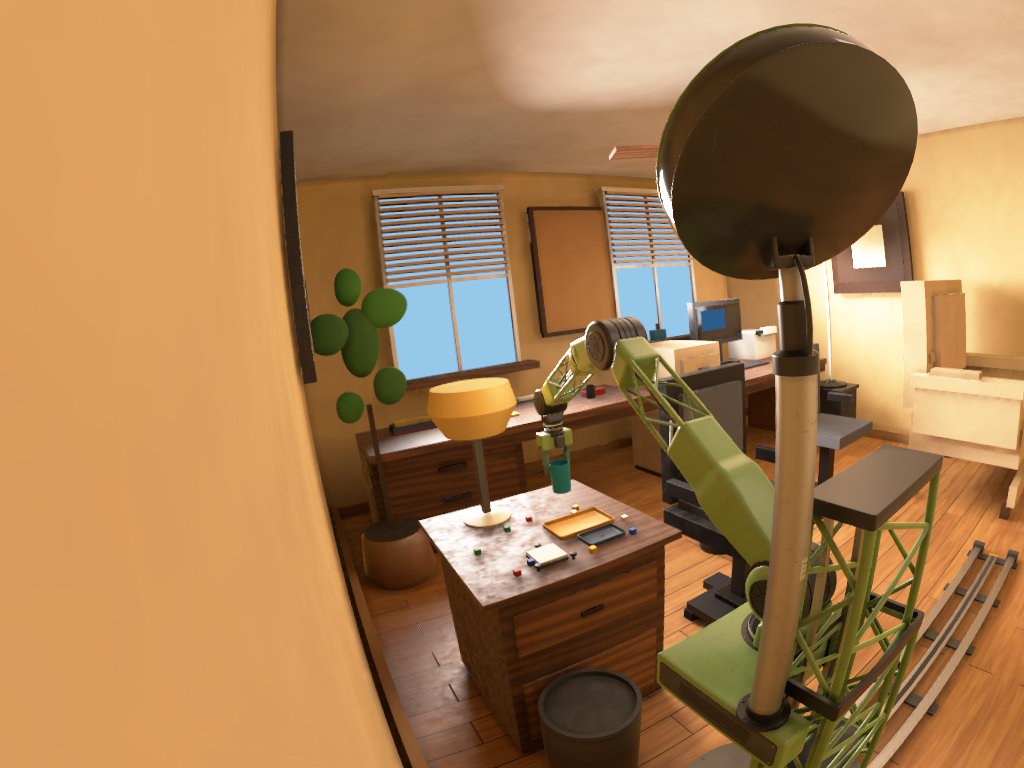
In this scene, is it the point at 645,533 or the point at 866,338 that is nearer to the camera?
the point at 645,533

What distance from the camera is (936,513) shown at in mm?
2321

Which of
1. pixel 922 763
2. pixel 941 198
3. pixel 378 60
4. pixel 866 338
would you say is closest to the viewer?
pixel 922 763

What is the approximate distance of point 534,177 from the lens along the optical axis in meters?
4.311

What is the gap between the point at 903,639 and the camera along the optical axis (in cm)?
58.9

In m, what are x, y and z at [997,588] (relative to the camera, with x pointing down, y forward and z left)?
(0.965, 1.434, -2.291)

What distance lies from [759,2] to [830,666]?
2.328 meters

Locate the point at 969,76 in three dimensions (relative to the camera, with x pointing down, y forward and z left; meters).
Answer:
(-1.835, 1.691, -2.730)

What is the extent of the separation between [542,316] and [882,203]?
388.6 centimetres

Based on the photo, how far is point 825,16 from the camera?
1.519m

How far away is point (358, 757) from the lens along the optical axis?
235 millimetres

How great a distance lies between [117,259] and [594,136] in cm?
386.8

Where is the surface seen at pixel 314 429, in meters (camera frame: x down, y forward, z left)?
(0.358, 3.738, 1.553)

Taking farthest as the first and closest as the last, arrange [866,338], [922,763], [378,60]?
[866,338], [378,60], [922,763]

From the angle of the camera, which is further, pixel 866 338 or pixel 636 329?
pixel 866 338

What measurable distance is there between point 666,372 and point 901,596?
2312 millimetres

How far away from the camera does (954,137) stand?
258.2 cm

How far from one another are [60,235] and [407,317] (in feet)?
12.758

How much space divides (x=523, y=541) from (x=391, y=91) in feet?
7.378

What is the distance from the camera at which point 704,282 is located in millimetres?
5259

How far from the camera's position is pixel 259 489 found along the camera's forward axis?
0.192 metres

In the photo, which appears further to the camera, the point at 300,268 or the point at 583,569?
the point at 300,268

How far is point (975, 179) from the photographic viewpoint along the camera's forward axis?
2.528 metres
